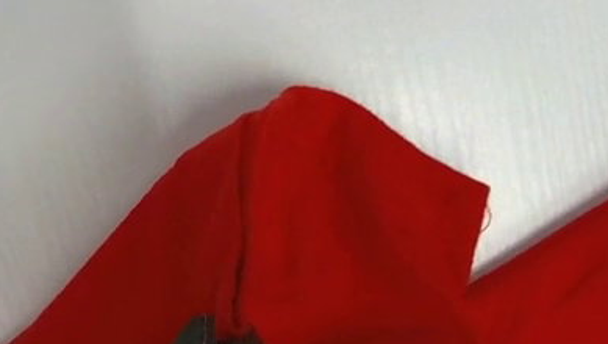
Quick one: pixel 188,340 nearer the lens than pixel 39,102? Return a boolean.
true
Let me know the depth of pixel 41,283. Give it in m.
Close to 0.189 m.
distance from camera to pixel 482,224? Give it in m.
That's 0.219 m.
